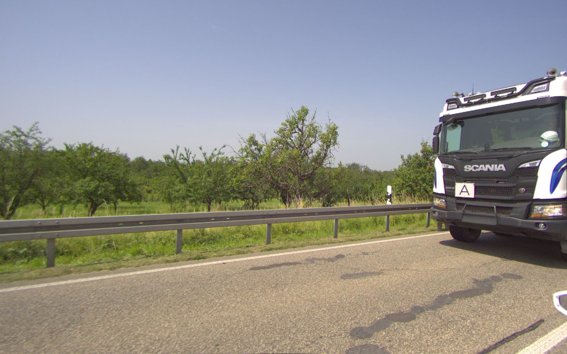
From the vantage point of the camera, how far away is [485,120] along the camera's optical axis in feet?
24.0

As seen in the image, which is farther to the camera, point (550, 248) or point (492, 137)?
point (492, 137)

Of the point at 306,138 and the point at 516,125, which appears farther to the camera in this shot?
the point at 306,138

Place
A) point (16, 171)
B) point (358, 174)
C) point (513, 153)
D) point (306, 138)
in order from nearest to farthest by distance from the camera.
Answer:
point (513, 153), point (306, 138), point (16, 171), point (358, 174)

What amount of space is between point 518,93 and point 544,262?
3.68m

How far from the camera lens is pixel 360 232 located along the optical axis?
318 inches

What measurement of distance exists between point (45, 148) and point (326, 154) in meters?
17.1

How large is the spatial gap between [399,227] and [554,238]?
12.3 ft

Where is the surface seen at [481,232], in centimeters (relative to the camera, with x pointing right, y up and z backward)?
(487, -127, -724)

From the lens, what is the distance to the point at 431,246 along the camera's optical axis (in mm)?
6447

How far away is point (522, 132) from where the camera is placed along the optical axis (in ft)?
24.7

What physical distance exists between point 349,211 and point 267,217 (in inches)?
99.9

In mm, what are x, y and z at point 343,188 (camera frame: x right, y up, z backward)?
(6300, -921, -31709)

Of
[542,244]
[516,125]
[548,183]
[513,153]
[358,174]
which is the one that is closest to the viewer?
[548,183]

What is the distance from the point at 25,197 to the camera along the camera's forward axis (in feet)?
57.4

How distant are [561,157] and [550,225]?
1.30 metres

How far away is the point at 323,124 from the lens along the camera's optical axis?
12.9 meters

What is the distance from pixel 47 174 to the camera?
16211 millimetres

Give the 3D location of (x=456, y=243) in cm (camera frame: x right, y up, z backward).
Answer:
(397, -145, -676)

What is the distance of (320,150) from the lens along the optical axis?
12552 millimetres

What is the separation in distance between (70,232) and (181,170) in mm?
18058

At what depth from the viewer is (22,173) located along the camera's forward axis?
15764 mm
